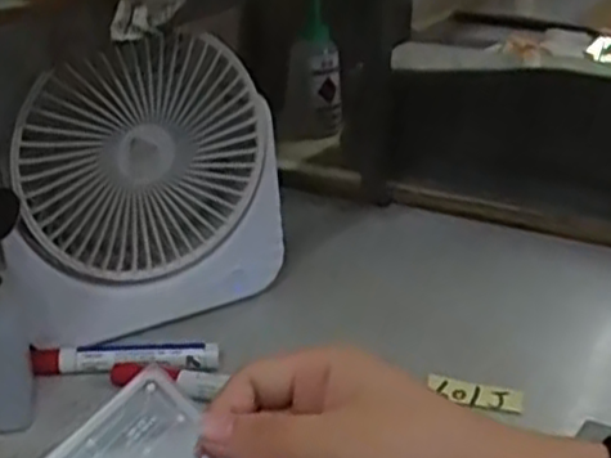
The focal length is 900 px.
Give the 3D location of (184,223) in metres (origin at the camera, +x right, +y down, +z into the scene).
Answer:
(-0.080, -0.004, 0.599)

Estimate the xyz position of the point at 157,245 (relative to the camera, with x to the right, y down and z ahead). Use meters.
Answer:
(-0.098, 0.011, 0.598)

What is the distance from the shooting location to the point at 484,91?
37.10 inches

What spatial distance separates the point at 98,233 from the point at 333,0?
1.366ft

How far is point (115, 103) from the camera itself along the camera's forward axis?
0.537 m

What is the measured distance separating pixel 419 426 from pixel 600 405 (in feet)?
0.898

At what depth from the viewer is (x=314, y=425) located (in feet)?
1.186

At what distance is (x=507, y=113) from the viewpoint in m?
0.961

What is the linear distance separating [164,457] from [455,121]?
0.757 metres

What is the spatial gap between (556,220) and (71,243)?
0.427 meters

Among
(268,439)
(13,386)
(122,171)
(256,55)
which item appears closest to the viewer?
(268,439)

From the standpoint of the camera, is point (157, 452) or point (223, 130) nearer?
point (157, 452)

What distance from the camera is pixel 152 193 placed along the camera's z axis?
1.904ft

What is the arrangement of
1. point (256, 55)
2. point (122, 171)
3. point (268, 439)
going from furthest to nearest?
point (256, 55) > point (122, 171) > point (268, 439)

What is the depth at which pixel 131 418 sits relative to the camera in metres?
0.371

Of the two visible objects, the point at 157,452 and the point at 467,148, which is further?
the point at 467,148

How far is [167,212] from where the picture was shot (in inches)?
23.26

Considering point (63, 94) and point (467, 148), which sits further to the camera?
point (467, 148)

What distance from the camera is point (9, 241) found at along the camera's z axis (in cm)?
55.1

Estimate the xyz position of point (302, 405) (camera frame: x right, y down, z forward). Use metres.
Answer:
(-0.001, 0.075, 0.386)

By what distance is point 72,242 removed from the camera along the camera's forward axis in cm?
60.4

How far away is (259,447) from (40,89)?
0.265 metres
